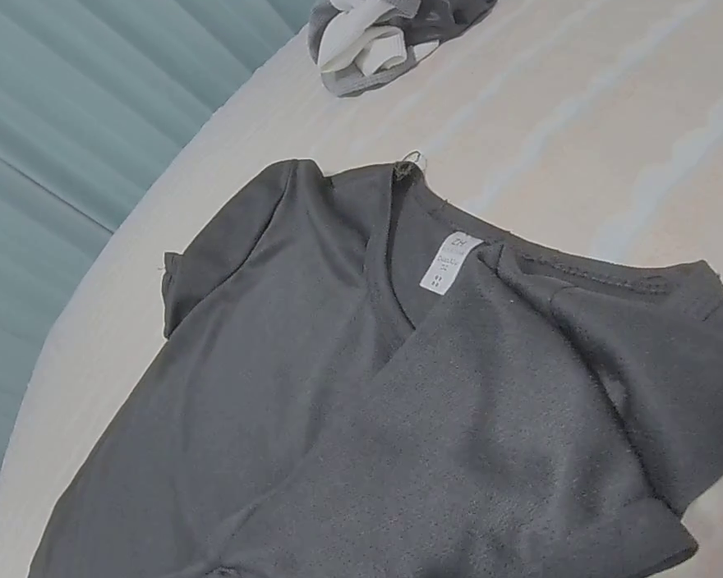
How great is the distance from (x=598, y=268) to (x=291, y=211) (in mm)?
232

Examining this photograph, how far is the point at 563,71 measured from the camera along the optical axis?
0.232 metres

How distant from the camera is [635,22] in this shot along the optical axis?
220 millimetres

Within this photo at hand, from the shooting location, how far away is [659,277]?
12.0cm

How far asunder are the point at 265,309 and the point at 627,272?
21.5 cm

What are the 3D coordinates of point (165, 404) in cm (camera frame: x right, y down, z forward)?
(-15.2, 8.2, 30.8)

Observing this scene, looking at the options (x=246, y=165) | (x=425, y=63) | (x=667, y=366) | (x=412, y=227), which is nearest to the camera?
(x=667, y=366)

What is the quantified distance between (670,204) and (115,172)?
5.617 feet

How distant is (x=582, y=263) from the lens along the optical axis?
0.146 m

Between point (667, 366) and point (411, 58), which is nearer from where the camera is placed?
point (667, 366)

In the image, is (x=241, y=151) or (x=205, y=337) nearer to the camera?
(x=205, y=337)

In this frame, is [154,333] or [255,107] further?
[255,107]

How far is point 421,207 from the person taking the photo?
22.8cm

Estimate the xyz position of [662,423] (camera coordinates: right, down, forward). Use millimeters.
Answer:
(77, 32, 88)

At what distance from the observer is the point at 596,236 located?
0.150 metres

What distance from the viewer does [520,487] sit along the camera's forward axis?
97 mm

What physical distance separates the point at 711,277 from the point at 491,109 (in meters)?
0.183

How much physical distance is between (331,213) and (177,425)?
0.176m

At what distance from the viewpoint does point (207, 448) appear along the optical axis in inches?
9.35

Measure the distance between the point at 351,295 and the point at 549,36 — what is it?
0.232 m

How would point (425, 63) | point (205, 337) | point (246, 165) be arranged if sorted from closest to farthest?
point (205, 337) < point (425, 63) < point (246, 165)

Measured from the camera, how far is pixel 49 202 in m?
1.429

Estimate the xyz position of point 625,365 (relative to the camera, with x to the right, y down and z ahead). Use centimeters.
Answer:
(7.2, 1.9, 10.1)
